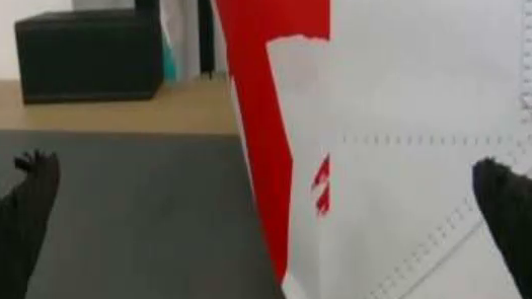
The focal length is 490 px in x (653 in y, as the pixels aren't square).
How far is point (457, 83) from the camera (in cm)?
22.1
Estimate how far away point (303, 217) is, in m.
0.252
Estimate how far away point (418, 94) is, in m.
0.224
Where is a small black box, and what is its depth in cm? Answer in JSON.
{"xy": [78, 55], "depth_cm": 72.8}
